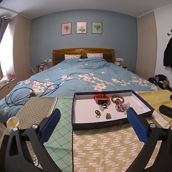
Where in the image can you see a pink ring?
(103, 107)

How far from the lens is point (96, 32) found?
2027 millimetres

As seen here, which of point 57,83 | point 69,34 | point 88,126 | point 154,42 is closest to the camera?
point 88,126

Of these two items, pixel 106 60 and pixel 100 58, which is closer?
pixel 100 58

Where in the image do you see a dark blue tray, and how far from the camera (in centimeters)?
(99,125), 21.4 centimeters

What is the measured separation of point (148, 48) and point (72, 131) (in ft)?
8.358

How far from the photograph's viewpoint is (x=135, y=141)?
6.13 inches

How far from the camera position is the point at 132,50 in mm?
2204

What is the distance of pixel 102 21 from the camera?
1874mm

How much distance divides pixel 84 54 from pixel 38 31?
183.2 cm

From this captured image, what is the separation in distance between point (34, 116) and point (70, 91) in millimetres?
341

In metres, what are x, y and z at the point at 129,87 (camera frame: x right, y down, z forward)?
(0.391, 0.018, 0.679)

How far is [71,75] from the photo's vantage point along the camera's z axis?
3.008ft

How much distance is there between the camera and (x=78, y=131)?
214mm

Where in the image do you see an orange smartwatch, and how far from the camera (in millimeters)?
[101, 100], 330 millimeters

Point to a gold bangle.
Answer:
(117, 99)

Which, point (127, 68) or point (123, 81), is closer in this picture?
point (123, 81)

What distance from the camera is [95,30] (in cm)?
200.6

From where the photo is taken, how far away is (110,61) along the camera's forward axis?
224.6cm

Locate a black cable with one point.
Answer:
(29, 92)

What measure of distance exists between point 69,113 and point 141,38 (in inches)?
112.32

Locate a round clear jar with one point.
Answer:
[13, 122]

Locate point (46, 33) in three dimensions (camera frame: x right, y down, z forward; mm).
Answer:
(-1293, -1634, 1987)
